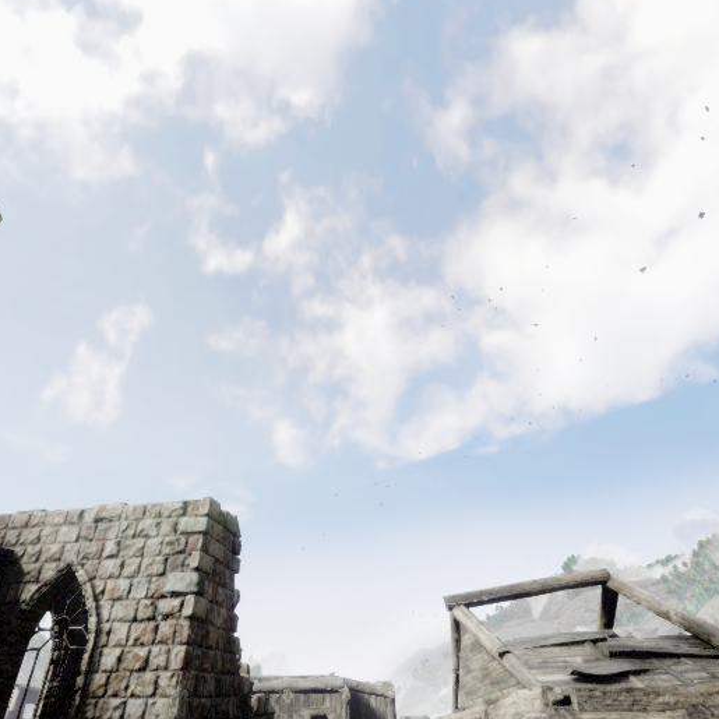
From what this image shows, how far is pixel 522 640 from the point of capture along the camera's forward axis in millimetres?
10567

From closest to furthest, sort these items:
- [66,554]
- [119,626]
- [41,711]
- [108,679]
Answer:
1. [108,679]
2. [119,626]
3. [66,554]
4. [41,711]

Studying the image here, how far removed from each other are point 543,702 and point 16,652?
34.6 ft

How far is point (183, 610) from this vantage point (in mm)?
8263

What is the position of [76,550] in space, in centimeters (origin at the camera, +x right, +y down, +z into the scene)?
(-637, 434, 931)

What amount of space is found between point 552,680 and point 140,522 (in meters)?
9.29

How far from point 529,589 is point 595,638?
316 centimetres

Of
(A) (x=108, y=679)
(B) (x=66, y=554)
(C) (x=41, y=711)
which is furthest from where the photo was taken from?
(C) (x=41, y=711)

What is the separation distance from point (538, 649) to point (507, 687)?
118cm

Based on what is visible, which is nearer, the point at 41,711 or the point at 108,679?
the point at 108,679

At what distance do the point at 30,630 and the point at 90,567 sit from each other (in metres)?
1.63

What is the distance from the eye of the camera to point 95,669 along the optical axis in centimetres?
782

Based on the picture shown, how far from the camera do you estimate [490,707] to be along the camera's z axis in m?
11.2

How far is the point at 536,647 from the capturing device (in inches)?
404

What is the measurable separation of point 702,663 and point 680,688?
4.85 feet

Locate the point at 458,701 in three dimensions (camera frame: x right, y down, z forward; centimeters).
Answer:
(322, 1137, 1425)

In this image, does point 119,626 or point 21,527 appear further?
point 21,527

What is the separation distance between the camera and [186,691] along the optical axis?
25.0 feet

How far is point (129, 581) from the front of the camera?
876 cm

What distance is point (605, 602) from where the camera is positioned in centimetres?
1392

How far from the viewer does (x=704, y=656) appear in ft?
31.8

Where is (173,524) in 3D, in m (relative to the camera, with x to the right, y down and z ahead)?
(-4.14, 3.71, 9.41)

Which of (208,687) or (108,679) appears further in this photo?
(208,687)
